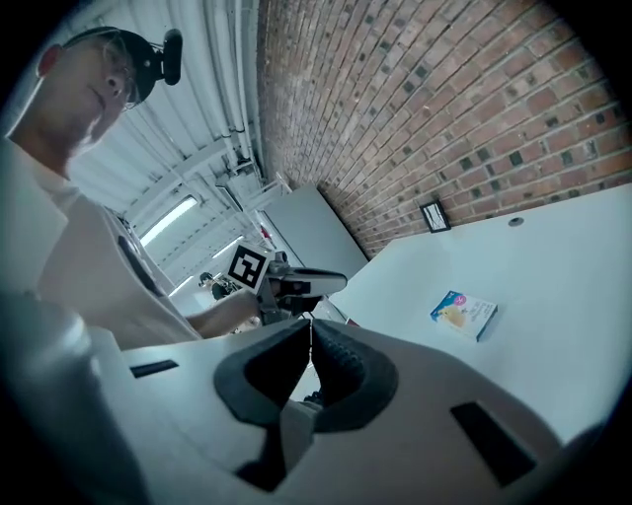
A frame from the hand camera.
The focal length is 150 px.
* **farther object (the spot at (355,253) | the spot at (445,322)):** The spot at (355,253)
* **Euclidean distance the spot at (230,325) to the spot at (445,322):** 46 centimetres
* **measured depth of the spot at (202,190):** 221 centimetres
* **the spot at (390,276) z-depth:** 62 centimetres
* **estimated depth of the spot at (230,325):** 25 centimetres
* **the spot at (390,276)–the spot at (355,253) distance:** 70 centimetres
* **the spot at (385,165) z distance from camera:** 68 centimetres
